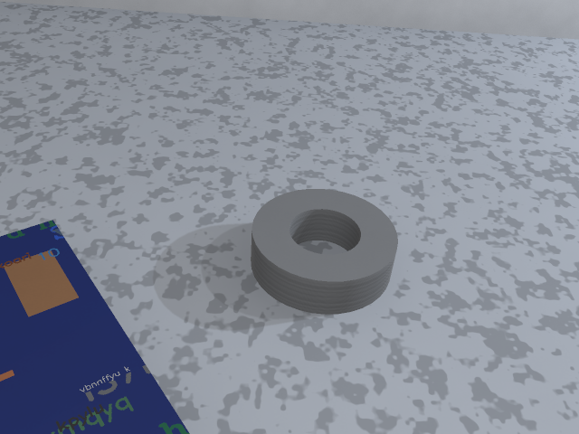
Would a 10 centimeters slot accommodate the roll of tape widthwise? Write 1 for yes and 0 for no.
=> 1
